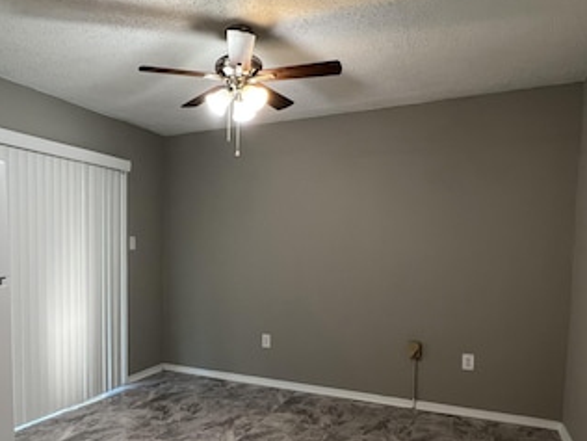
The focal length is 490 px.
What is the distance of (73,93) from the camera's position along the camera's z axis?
139 inches

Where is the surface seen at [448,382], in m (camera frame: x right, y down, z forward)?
(1.16, 1.28, 3.96)

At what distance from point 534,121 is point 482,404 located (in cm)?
206

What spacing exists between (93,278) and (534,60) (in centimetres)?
340

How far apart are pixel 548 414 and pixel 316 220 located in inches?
87.3

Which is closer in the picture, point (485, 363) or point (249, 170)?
point (485, 363)

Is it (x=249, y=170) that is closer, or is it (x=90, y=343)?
(x=90, y=343)

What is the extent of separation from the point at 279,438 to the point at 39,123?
2.80 m

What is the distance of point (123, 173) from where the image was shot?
4.29 meters

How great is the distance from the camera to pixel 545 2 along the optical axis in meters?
2.64

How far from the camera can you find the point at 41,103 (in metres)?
3.43

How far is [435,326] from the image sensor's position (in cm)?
403

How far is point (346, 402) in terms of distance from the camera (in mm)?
4063

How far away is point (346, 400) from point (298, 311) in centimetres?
85

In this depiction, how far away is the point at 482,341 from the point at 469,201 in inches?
41.3

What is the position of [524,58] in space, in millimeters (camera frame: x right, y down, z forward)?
(1306, -912, 3359)

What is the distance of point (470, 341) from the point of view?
3944 mm

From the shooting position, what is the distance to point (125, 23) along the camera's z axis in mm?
2507

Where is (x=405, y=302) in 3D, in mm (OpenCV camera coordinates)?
(856, 683, 4106)

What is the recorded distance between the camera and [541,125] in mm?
3898
